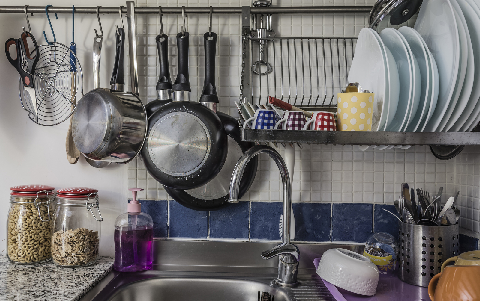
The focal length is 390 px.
If I'm looking through this camera, how far away is the white plate seen at (423, 73)?
=> 77.7 cm from the camera.
If I'm looking through this camera, how far away is the soap dispenser?
=> 93.9 cm from the camera.
If I'm looking through this camera, how far away is the scissors?
=> 98.9 cm from the camera.
If I'm looking through this camera, how far away is the chain?
=> 87.7 cm from the camera.
If I'm looking through this camera, how far away is the stainless steel saucepan?
=> 86.7 cm from the camera.
